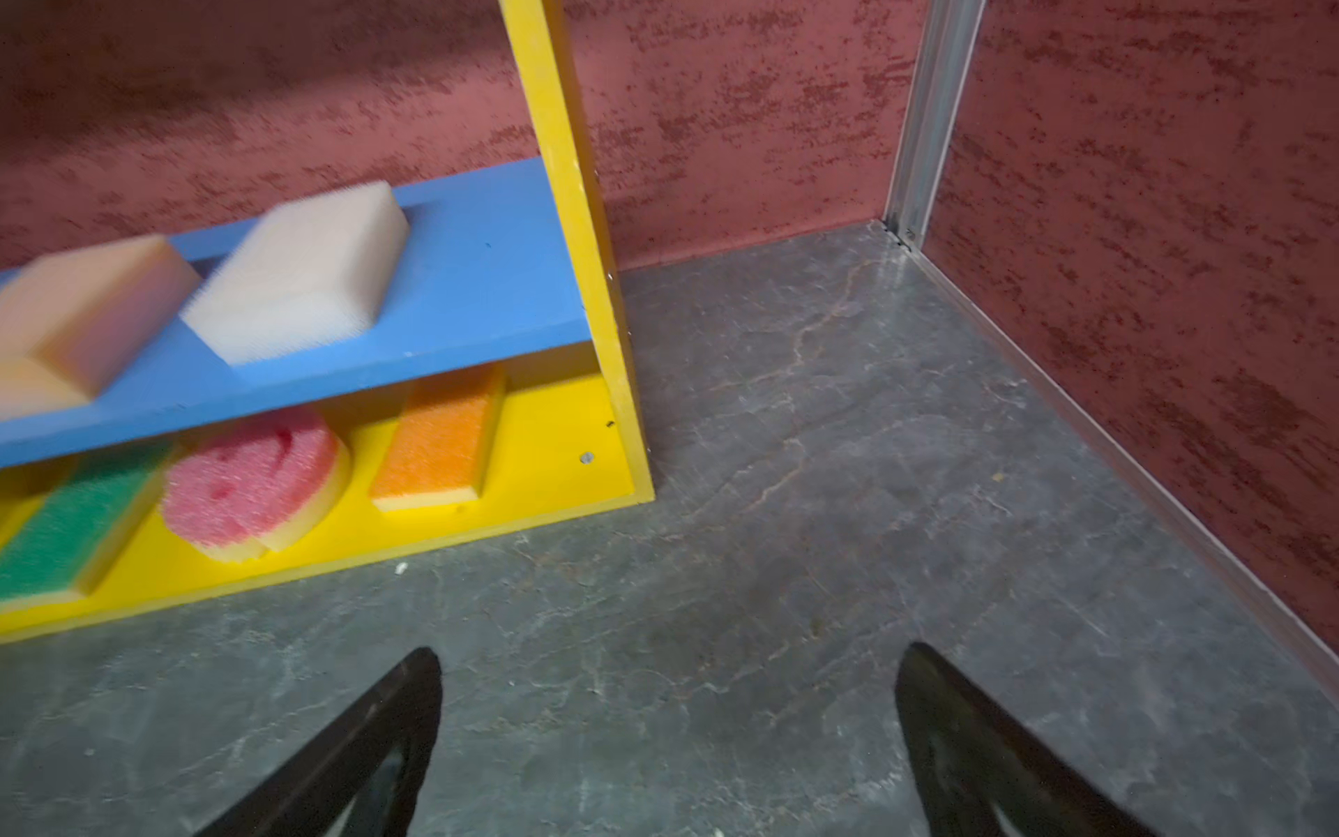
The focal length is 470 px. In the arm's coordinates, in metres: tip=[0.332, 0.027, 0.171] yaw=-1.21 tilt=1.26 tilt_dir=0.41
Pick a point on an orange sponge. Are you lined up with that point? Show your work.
Orange sponge: at (434, 463)
Where the gripper would land if lowered straight down: (712, 804)
Gap right in the image ≈ -0.168 m
Gap up in the image ≈ 0.168 m
Image right, in the arm's axes = (cos(yaw), sin(yaw)) = (cos(-1.21), sin(-1.21)) = (0.353, -0.936)
Image up, in the arm's axes = (-sin(yaw), cos(yaw)) = (0.936, 0.353)
Move = gap right × image right + gap up × image up = -0.168 × (0.353, -0.936) + 0.168 × (0.936, 0.353) = (0.098, 0.217) m
New position = tip + move = (0.332, 0.027) + (0.098, 0.217) = (0.430, 0.244) m
Length of the move = √(0.098² + 0.217²) = 0.238 m
Lined up (within 0.02 m)? 0.238 ≥ 0.02, so no
